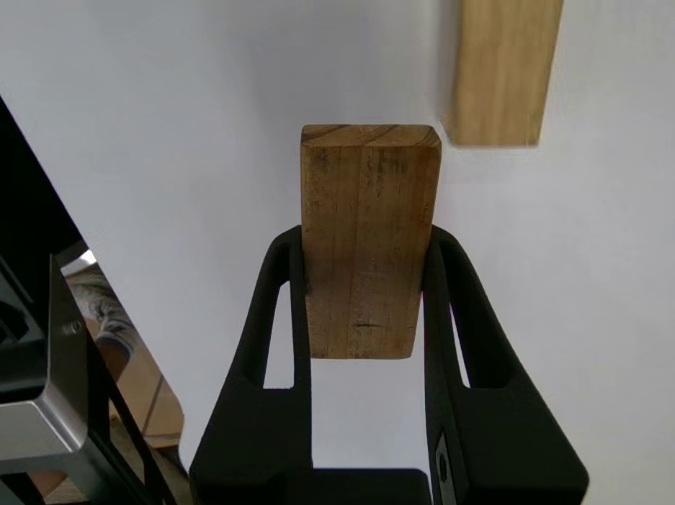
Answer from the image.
Query: What width must the gripper clear to close on the rectangular block? No need to be exact.
Result: About 0.03 meters
Query: Guess how far the rectangular block is from the lens. No need to be exact.
Result: About 0.12 meters
Query: Work out how far the table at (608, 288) is from the camera's viewpoint. No need to be exact.
Result: About 0.25 meters
